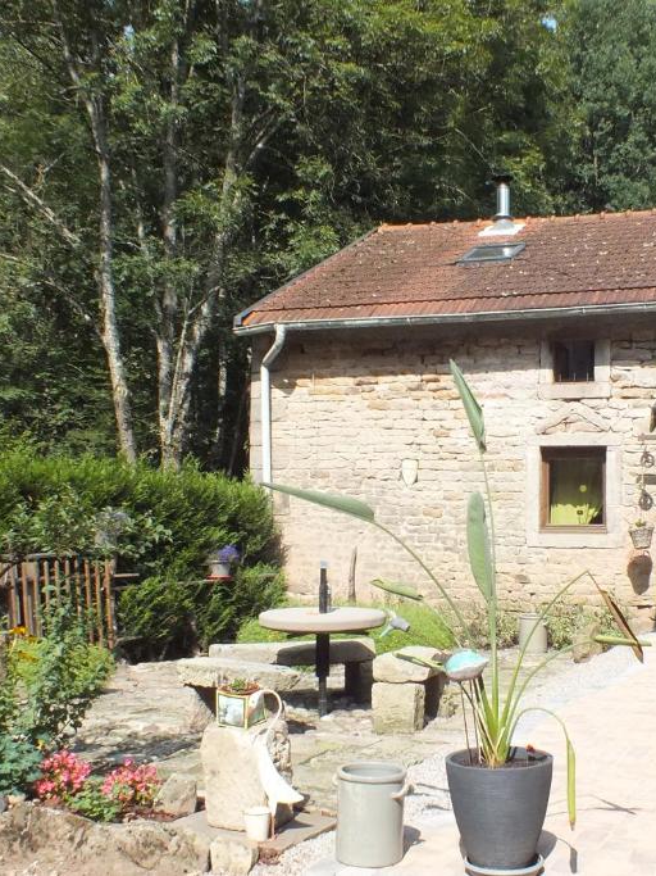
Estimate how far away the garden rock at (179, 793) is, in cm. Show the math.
Edge pixels: (176, 773), (176, 818)
Physical span ≈ 21.9 cm
Apparent span = 818 − 773 = 45 px
Focal length ≈ 1090 px
Depth = focal length × physical span / apparent span = 1090 × 21.9 / 45 = 530.5 cm
